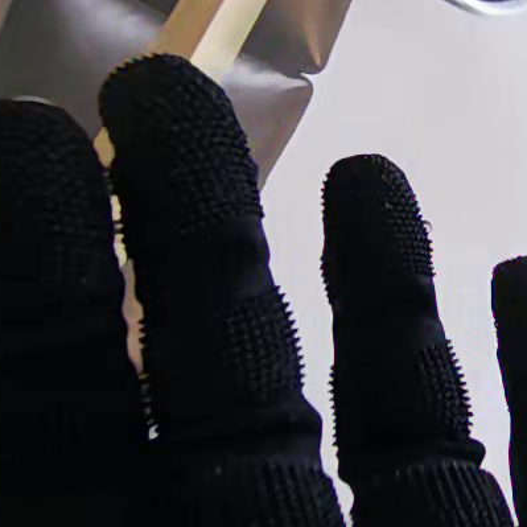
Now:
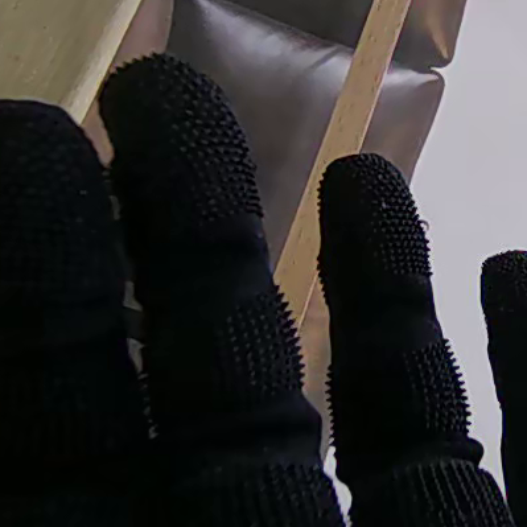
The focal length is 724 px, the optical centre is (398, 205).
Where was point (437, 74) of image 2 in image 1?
[307, 80]
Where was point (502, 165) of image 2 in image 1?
hidden
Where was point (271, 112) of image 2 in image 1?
hidden
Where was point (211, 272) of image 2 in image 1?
on the gripper
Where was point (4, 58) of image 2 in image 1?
out of view
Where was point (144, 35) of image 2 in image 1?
out of view
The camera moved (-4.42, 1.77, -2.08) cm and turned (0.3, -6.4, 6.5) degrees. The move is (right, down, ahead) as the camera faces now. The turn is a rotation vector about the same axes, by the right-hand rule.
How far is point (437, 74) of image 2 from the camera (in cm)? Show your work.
Same point in image 1: (307, 80)
Lens distortion: small
With the camera's turn undone = (307, 80) rotated by (-0.3, 6.4, -6.5) degrees = (375, 91)
Shift in x = 375 - 437 = -62 px
Pixels from centre = 375 - 398 = -23 px
Depth = (focal length × move right - pixels from centre × move ahead) / shift = (724 × (-4.42) - (-23) × (-2.08)) / (-62) = (-3200.08 - 47.84) / (-62) = -3247.92 / (-62) = 52.4 cm
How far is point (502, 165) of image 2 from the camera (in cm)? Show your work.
Same point in image 1: hidden, so can't triangulate
Depth ≈ 50.9 cm
